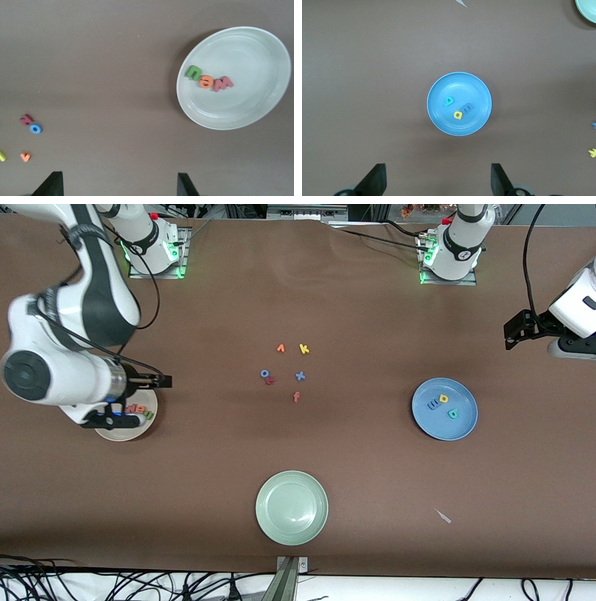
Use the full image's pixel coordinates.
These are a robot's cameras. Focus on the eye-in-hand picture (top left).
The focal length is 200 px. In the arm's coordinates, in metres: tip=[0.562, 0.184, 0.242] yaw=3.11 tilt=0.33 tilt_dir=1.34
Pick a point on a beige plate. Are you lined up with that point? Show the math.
Beige plate: pixel (254, 110)
Going straight down, the gripper lands at: (136, 82)
Gap right in the picture ≈ 0.237 m
Gap up in the picture ≈ -0.051 m
Picture right, in the arm's axes = (cos(yaw), sin(yaw)) = (cos(3.11), sin(3.11)) = (-1.000, 0.032)
Picture up, in the arm's axes = (-sin(yaw), cos(yaw)) = (-0.032, -1.000)
Move = gap right × picture right + gap up × picture up = 0.237 × (-1.000, 0.032) + (-0.051) × (-0.032, -1.000) = (-0.235, 0.059) m
Target = tip + move = (0.562, 0.184) + (-0.235, 0.059) = (0.327, 0.243) m
Distance to move = √((-0.235)² + 0.059²) = 0.242 m
Lined up (within 0.02 m)? 0.242 ≥ 0.02, so no
